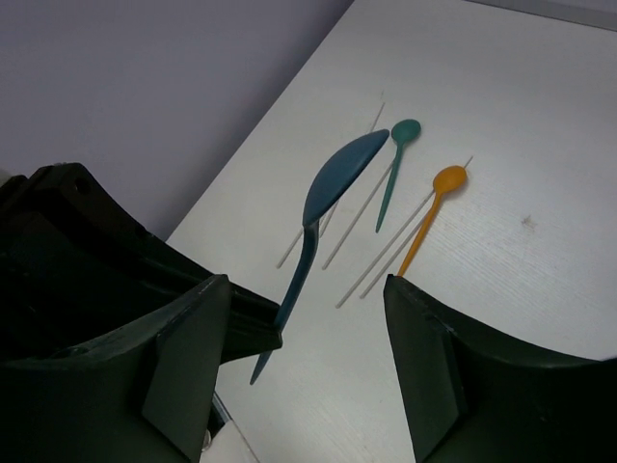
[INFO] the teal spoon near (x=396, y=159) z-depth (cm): 53.7
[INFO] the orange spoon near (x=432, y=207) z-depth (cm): 48.3
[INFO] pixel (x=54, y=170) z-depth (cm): 16.0
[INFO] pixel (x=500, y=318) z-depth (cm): 41.0
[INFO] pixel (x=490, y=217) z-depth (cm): 45.3
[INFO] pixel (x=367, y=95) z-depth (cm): 60.8
